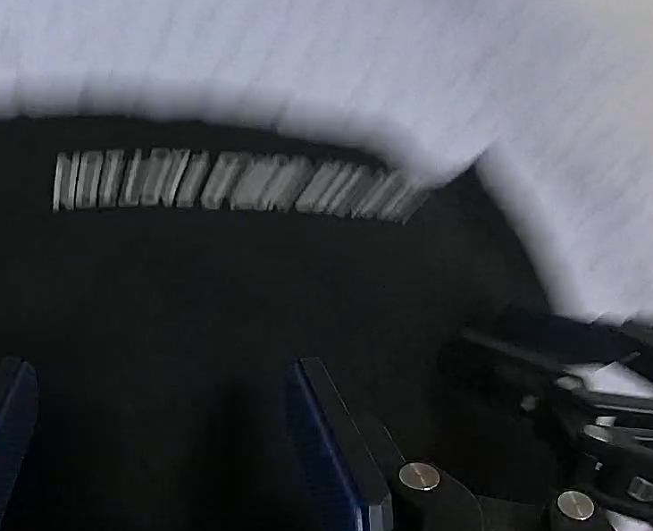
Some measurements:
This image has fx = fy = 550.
Query: Which one is more in the foreground, the point at column 54, row 63 or the point at column 578, row 425?
Result: point at column 578, row 425
Query: Which would the camera see as farther away: the point at column 489, row 423 or the point at column 562, row 217?
Result: point at column 562, row 217
Query: is the camera less than 40 centimeters away from the point at column 540, row 201
Return a boolean.
Result: False
Query: I want to know how far the point at column 359, row 42 is from the camera. Use cm. Leave out the unit.
Result: 52
Query: what is distance of the point at column 478, row 95 to the camera
Use cm. Leave out the unit.
Result: 63
Query: What's the straight distance from the point at column 359, row 42 over to the point at column 540, row 201 in cm? Leave out the unit.
Result: 25
Query: The point at column 478, row 95 from the point at column 578, row 425, distance in cm? Leave out the unit.
Result: 55
